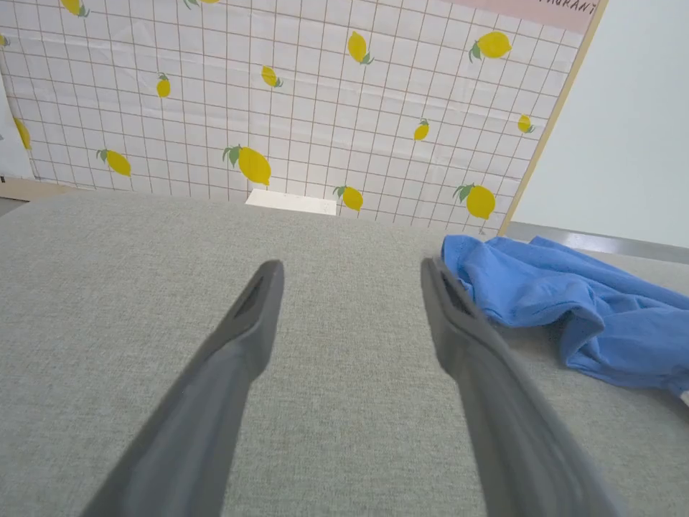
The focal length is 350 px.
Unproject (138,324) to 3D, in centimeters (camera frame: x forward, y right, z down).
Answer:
(22.6, -13.4, 4.3)

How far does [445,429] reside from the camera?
19.8cm

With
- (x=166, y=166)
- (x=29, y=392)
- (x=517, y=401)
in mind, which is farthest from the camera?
(x=166, y=166)

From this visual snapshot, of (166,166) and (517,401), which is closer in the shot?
(517,401)

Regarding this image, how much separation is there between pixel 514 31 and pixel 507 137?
0.729 ft

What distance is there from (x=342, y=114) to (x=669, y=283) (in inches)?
25.86

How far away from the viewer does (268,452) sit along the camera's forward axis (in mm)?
173

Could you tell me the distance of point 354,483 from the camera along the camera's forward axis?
0.553 ft

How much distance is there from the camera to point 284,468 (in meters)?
0.169

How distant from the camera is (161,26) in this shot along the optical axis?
68.4 cm

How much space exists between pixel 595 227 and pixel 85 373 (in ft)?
4.716

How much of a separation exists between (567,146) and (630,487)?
1091mm

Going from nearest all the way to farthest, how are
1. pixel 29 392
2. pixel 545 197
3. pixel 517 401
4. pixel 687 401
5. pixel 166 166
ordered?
pixel 517 401, pixel 29 392, pixel 687 401, pixel 166 166, pixel 545 197

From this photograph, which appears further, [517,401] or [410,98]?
[410,98]

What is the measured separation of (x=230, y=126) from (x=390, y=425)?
0.787 meters

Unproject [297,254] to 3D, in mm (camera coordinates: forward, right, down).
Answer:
(315, -43, -4)

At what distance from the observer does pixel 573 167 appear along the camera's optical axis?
3.523 ft

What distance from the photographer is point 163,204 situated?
14.47 inches

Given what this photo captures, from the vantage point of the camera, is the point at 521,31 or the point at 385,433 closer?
the point at 385,433

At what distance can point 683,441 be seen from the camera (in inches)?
8.45

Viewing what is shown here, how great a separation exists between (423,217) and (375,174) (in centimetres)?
18.0

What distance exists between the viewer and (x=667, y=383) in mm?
238

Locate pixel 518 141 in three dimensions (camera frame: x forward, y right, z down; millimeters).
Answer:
(834, 417, -281)
